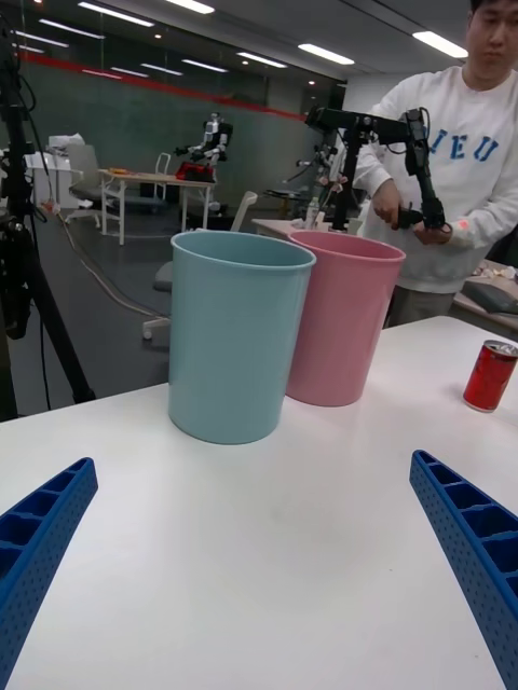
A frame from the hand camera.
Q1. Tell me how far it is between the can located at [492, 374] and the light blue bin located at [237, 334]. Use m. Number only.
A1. 0.414

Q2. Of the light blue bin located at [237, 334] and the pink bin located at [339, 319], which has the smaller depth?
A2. light blue bin

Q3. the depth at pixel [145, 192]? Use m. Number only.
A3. 4.708

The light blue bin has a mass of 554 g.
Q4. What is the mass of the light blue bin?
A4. The light blue bin has a mass of 554 g.

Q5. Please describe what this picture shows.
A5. Two open bins and a small can stand on a white surface between blue gripper fingers, while a person holds a black device in a room with desks, chairs and robotic equipment behind.

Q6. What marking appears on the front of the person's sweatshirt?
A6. The sweatshirt has large blue lettering across the chest.

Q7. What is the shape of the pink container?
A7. The pink container is a round, open-topped form that tapers slightly toward its base.

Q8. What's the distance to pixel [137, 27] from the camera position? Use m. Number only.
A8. 4.345

